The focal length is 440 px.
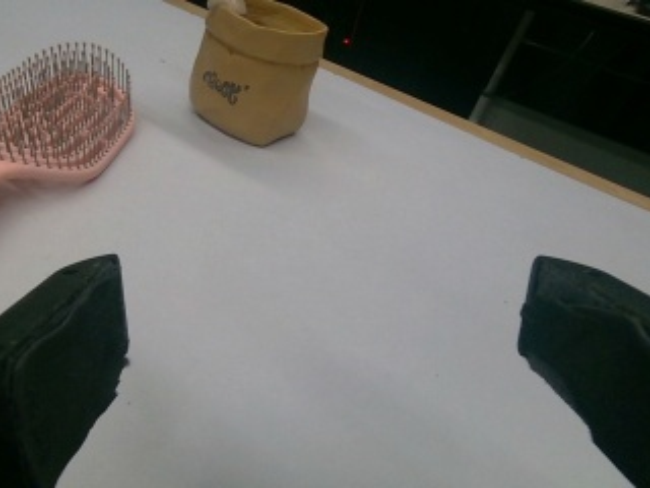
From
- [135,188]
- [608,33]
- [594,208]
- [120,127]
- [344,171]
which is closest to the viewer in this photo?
[135,188]

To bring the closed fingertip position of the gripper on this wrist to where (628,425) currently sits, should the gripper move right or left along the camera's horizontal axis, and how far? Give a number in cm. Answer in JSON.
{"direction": "right", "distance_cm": 4.7}

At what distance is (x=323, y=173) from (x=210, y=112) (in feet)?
0.292

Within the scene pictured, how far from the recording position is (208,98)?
292 millimetres

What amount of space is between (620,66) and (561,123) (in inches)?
8.67

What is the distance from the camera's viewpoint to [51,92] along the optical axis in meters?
0.246

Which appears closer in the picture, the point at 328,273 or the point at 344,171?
the point at 328,273

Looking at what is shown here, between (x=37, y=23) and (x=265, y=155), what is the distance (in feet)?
0.895

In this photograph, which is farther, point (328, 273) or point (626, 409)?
point (328, 273)

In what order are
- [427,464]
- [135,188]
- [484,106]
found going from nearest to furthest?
[427,464], [135,188], [484,106]

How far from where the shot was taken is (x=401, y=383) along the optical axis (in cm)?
17.9

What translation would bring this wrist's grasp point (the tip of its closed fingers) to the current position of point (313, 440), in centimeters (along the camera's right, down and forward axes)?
(-0.2, 5.9, 3.8)

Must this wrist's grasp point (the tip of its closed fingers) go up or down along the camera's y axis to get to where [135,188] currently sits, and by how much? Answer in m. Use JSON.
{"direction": "up", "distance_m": 0.039}

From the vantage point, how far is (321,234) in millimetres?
242

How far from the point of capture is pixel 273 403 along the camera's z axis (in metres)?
0.156

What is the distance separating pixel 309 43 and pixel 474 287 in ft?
0.566

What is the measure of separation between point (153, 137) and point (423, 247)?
181mm

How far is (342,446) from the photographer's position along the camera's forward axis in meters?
0.152

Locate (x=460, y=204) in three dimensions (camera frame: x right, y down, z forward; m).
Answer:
(0.092, -0.027, 0.312)

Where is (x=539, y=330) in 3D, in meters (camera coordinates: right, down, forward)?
(0.040, 0.016, 0.086)

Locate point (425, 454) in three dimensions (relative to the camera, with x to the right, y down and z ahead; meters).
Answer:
(0.035, 0.074, 0.159)

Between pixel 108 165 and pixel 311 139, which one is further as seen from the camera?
pixel 311 139

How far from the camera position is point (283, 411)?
15.5 centimetres

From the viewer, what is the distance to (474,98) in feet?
5.449

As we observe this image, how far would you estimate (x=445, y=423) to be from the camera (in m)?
0.171

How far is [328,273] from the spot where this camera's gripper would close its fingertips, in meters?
0.107

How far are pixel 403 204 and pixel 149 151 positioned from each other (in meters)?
0.163
